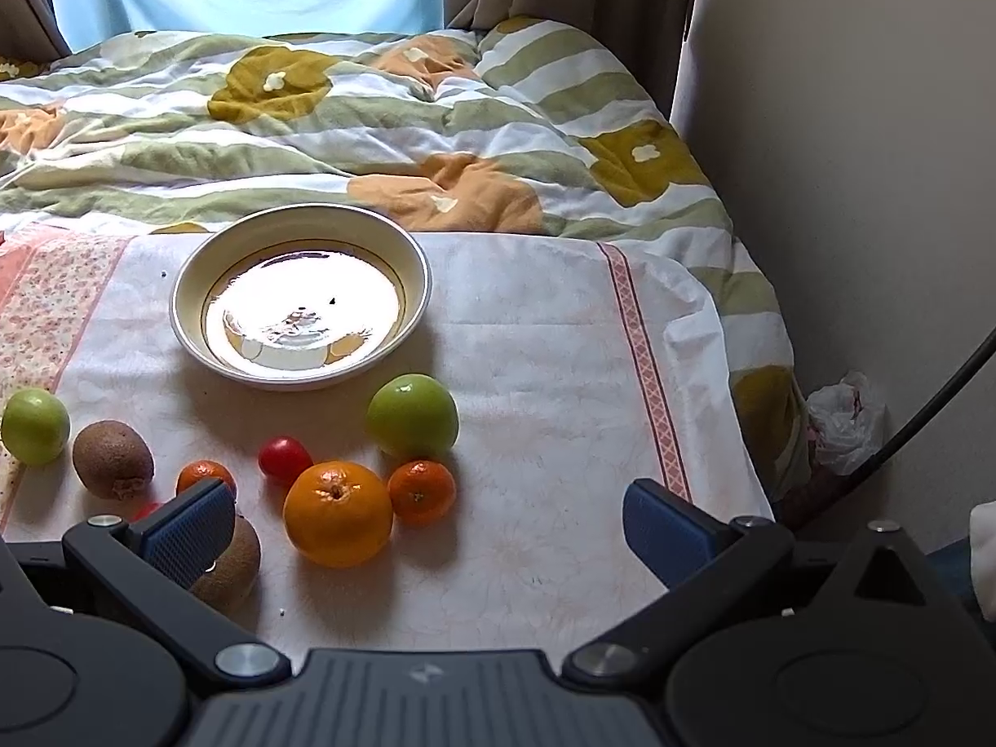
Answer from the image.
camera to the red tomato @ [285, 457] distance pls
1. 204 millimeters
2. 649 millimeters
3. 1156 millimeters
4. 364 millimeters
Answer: 4
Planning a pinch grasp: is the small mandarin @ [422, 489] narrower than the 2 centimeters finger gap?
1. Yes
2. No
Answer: 2
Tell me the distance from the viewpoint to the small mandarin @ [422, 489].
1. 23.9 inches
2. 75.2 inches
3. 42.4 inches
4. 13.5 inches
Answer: 4
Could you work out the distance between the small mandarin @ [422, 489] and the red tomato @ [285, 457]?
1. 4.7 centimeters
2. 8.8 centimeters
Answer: 2
